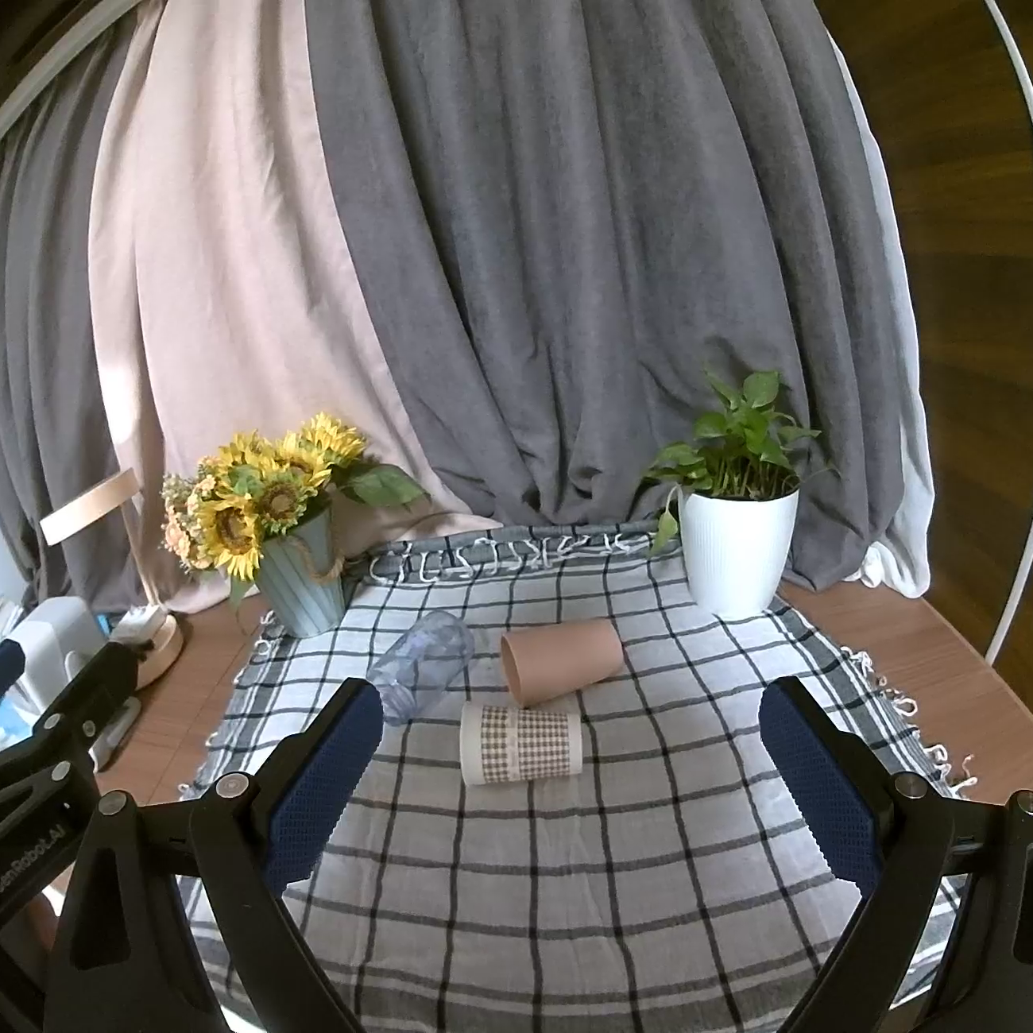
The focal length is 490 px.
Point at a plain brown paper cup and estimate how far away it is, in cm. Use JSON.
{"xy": [561, 659], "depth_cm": 44.9}
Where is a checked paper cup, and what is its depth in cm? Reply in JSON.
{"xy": [520, 745], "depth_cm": 35.8}
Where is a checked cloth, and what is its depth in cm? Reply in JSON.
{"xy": [563, 857], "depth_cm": 31.4}
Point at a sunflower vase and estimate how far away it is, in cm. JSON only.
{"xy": [276, 524], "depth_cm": 45.1}
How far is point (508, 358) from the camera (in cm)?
58.2
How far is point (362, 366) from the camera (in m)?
0.615
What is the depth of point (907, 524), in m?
0.537
